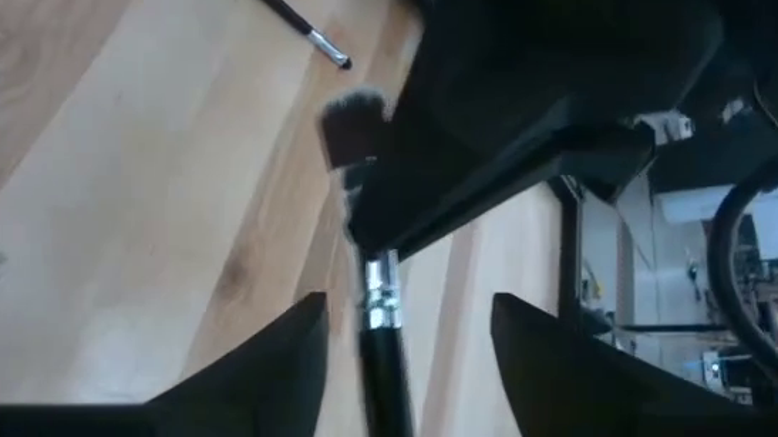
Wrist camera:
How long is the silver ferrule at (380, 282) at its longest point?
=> ~0.016 m.
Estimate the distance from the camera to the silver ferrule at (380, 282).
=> ~0.099 m.
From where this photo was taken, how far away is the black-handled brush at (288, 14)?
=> ~0.274 m.
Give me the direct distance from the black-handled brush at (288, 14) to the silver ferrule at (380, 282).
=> ~0.229 m.
